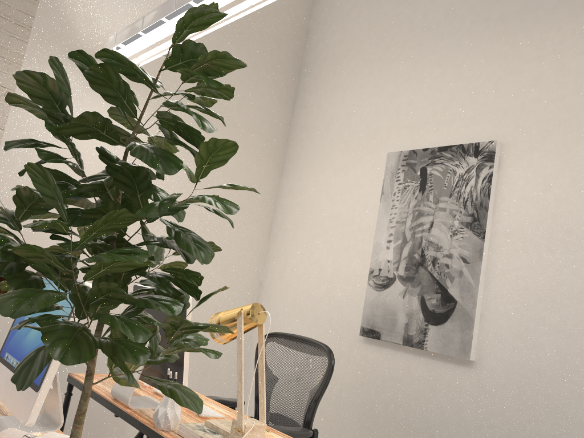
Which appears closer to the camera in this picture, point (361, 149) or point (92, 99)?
point (92, 99)

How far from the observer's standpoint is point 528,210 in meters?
2.59

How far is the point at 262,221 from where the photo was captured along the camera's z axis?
13.0ft

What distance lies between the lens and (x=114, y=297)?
77cm

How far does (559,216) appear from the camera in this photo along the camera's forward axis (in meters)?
2.47

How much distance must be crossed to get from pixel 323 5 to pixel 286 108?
94 centimetres

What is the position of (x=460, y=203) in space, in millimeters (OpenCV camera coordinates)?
(940, -128, 2820)

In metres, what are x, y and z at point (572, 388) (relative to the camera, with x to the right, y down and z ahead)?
(1.25, 0.72, 2.26)

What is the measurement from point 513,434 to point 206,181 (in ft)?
8.02

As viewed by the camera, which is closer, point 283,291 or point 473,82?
point 473,82

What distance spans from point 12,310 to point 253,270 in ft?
10.8

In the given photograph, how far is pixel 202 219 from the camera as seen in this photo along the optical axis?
360cm

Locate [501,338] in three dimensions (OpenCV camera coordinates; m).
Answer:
(1.05, 0.56, 2.54)

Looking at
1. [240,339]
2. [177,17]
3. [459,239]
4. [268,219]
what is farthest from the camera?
[268,219]

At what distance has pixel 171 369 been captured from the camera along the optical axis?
2.04 m

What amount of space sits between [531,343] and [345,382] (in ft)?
3.87

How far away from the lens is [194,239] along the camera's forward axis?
2.75 ft

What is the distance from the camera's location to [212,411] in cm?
218

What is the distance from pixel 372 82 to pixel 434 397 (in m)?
2.14

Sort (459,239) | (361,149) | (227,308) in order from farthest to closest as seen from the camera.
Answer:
(227,308) > (361,149) > (459,239)

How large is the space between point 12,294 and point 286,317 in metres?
3.10

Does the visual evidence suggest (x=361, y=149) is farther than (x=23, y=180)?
Yes

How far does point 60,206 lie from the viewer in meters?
0.70
